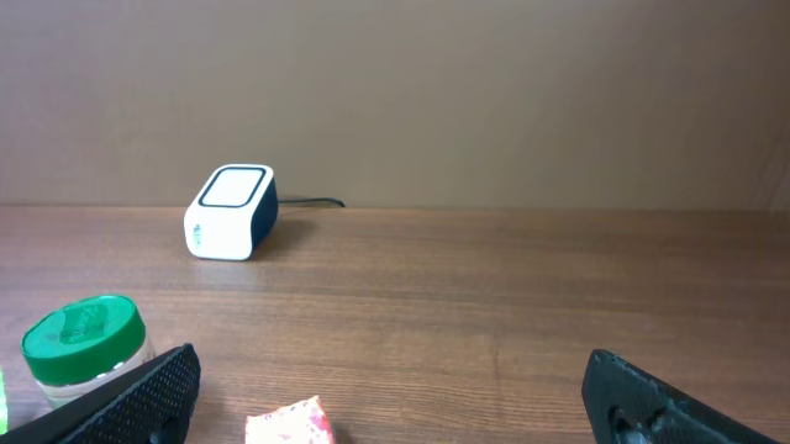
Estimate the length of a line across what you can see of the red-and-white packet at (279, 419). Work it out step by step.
Real span ≈ 5.4 cm
Endpoints: (246, 419), (328, 419)
Span in pixels = 328 - 246 = 82 px
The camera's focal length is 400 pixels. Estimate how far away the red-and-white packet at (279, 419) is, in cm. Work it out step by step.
Depth = focal length · real span / span in pixels = 400 · 5.4 / 82 = 26.3 cm
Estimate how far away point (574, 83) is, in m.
0.531
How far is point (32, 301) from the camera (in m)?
0.435
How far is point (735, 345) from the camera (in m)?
0.351
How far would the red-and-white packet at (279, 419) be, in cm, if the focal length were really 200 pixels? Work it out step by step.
Depth = focal length · real span / span in pixels = 200 · 5.4 / 82 = 13.2 cm
